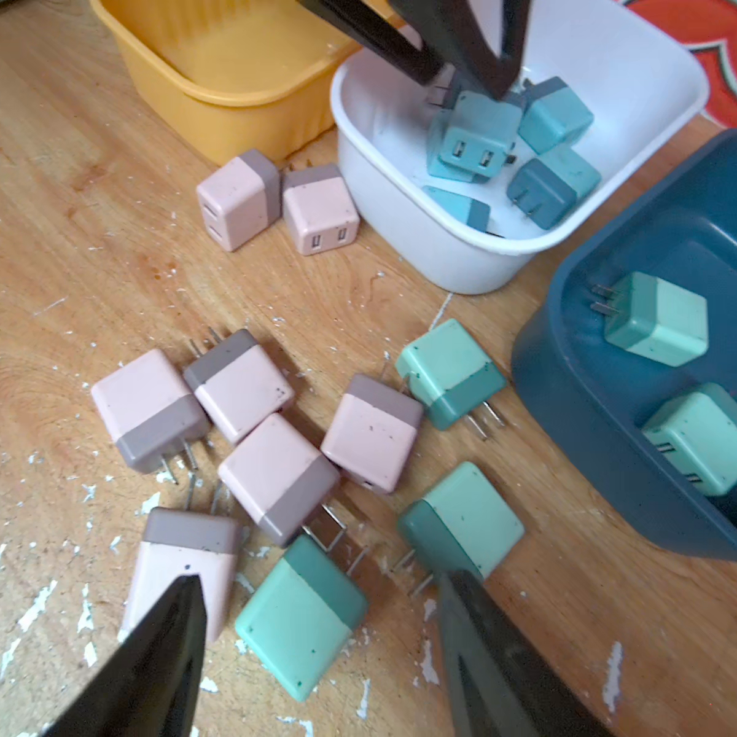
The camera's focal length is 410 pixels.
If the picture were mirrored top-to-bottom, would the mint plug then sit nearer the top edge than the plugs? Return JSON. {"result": "yes"}
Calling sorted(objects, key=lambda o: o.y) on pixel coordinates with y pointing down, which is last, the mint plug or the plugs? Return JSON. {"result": "the mint plug"}
